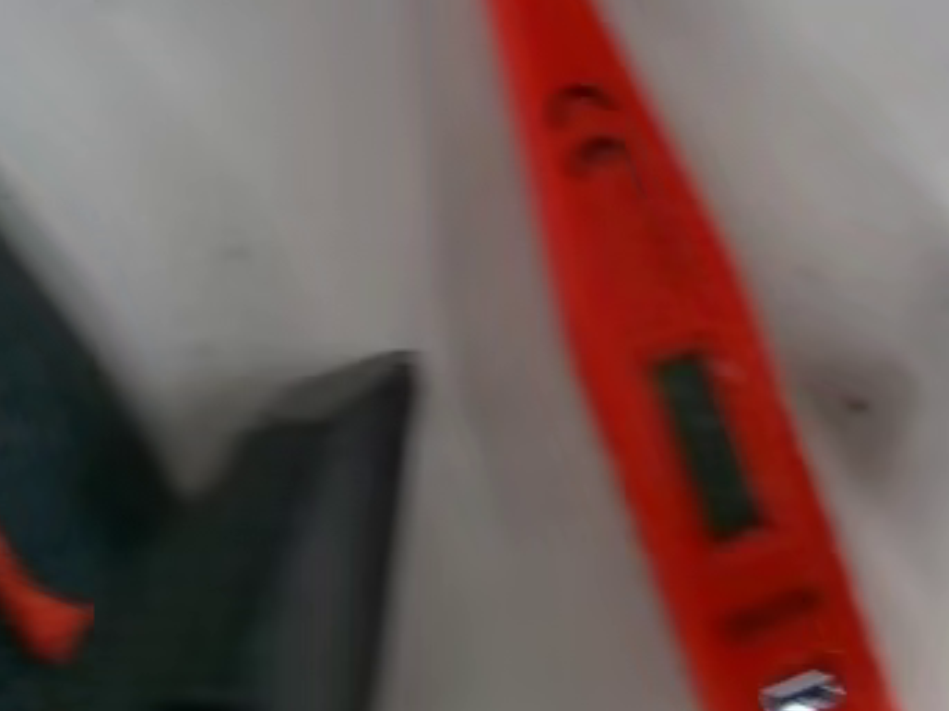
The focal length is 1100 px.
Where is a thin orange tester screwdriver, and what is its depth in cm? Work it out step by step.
Pixel: (670, 358)
Opposite edges: (566, 326), (730, 266)
Size in pixels = √((730 - 566)² + (326 - 266)²) = 175 px
True size ≈ 1.5 cm
Depth = focal length × true size / size in pixels = 1100 × 1.5 / 175 = 9.4 cm
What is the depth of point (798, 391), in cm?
10.6
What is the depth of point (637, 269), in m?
0.094
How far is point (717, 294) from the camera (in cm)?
9.5
